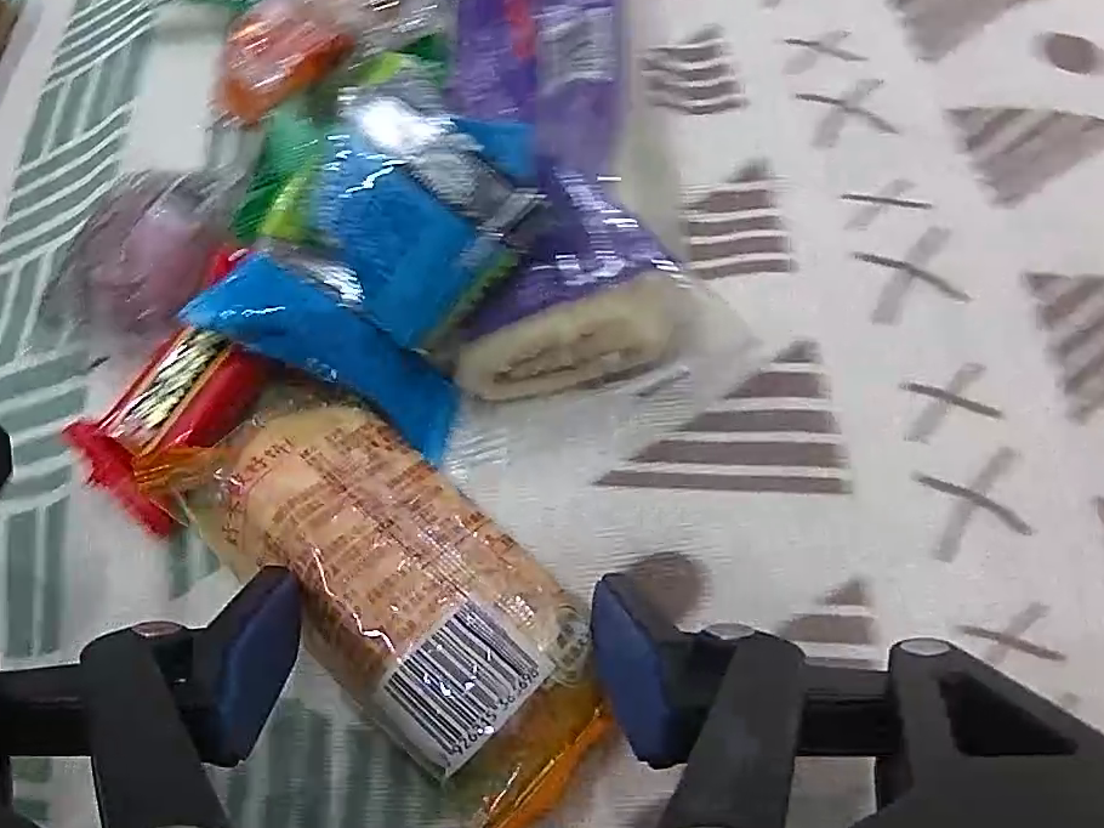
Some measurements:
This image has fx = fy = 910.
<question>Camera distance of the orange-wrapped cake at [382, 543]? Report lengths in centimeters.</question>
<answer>I'd say 14.0 cm.</answer>
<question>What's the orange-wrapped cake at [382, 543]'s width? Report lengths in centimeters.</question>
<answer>About 3.6 cm, judging by the image.</answer>
